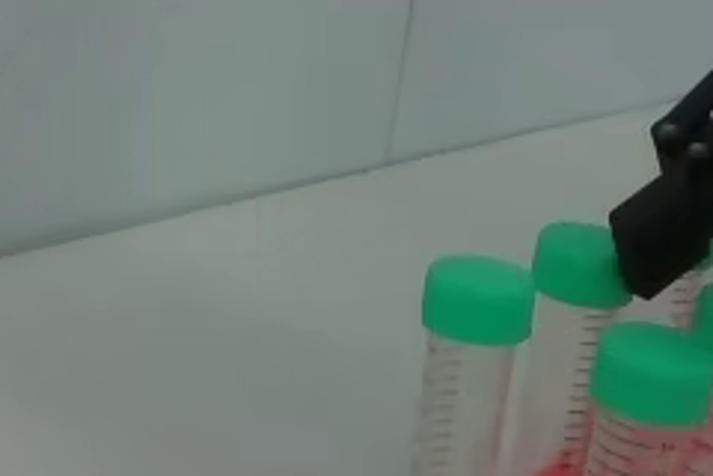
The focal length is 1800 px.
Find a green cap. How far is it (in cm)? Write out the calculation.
Location: (479, 298)
Edge pixels: (423, 294), (532, 306)
Size in the image = sqrt((532 - 423)**2 + (306 - 294)**2) = 110 px
Real size ~ 2.0 cm
Distance = focal length * real size / size in the image = 1800 * 2.0 / 110 = 32.7 cm
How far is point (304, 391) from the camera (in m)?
0.557
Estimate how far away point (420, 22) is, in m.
0.741
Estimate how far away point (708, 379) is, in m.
0.318
